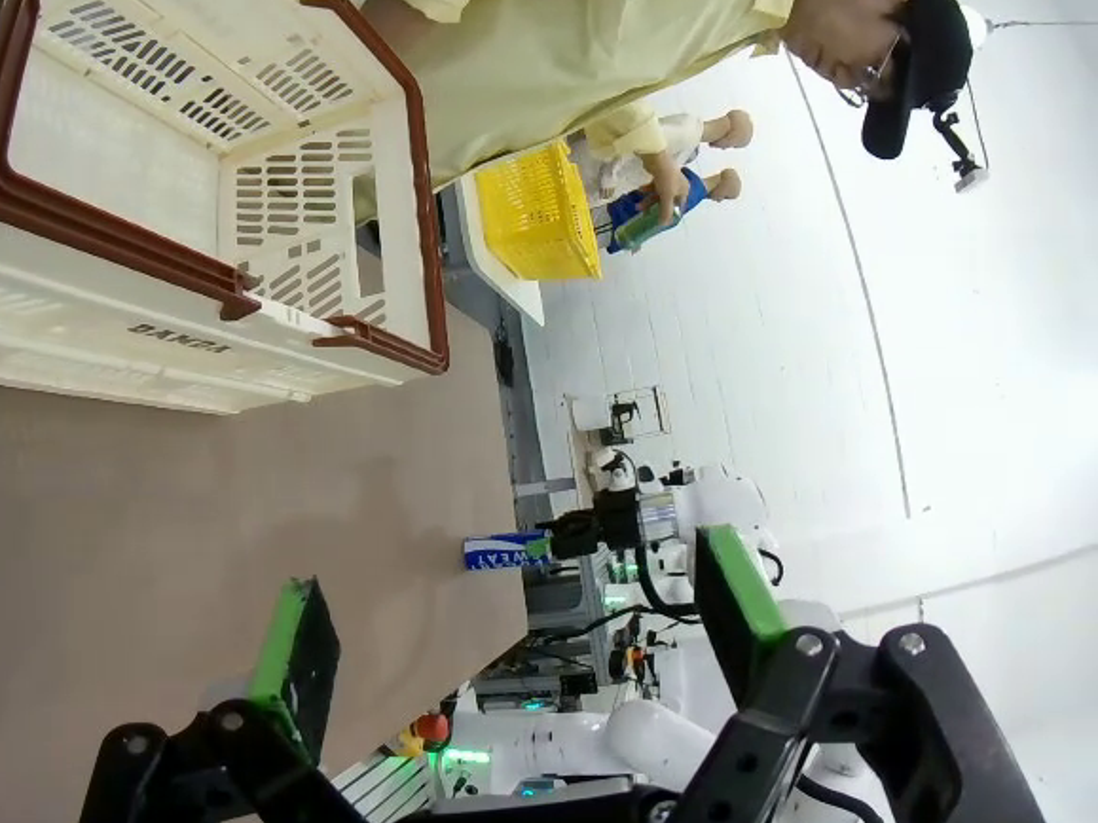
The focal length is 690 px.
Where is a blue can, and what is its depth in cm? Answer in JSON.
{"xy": [514, 548], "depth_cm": 98.7}
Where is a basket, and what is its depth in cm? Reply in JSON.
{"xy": [539, 230], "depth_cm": 146.8}
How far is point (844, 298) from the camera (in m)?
4.020
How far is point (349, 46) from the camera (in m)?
0.460
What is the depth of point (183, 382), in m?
0.413
